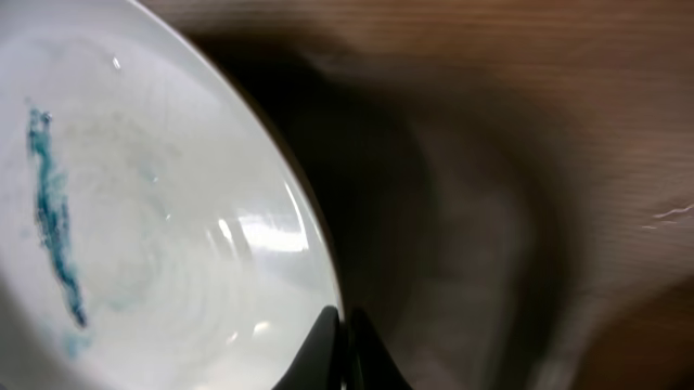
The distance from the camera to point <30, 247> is 13cm.
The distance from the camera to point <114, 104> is 11cm.
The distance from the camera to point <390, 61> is 10cm.
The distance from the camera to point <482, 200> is 10cm.
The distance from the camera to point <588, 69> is 8cm.
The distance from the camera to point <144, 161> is 12cm.
